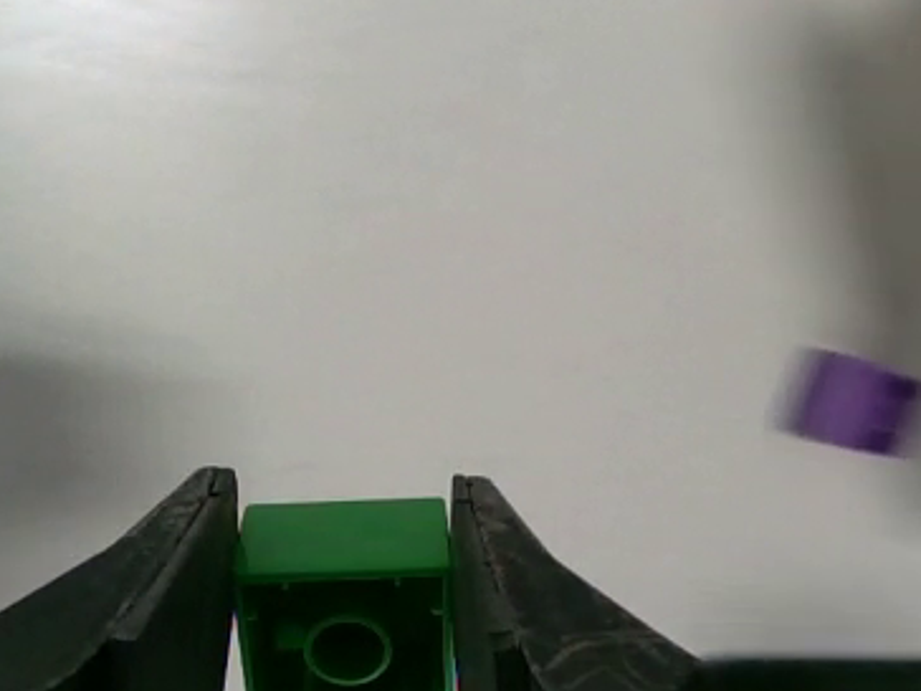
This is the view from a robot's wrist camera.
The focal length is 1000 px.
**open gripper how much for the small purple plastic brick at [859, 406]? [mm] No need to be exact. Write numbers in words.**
thirty-one millimetres

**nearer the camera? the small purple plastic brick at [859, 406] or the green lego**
the green lego

